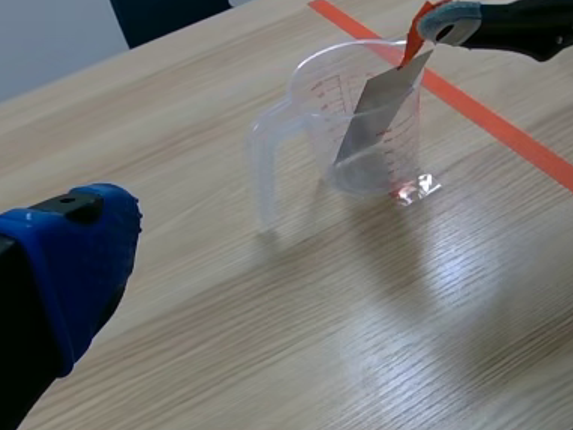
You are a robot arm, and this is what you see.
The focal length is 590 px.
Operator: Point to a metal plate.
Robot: (373, 118)
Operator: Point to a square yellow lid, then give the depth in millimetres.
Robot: I can't see the square yellow lid here.
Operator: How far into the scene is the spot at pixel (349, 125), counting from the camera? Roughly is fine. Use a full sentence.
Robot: The spot at pixel (349, 125) sits 369 mm from the camera.
